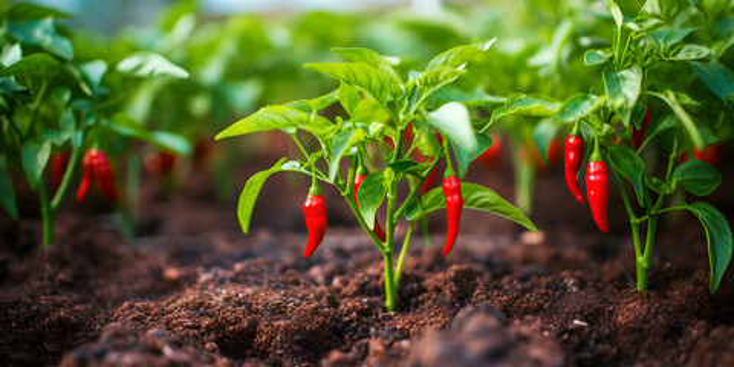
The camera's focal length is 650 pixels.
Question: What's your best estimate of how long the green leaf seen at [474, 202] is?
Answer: 74 mm.

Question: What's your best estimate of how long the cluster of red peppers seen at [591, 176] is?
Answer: 66 mm.

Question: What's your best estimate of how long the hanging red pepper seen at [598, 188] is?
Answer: 57 mm.

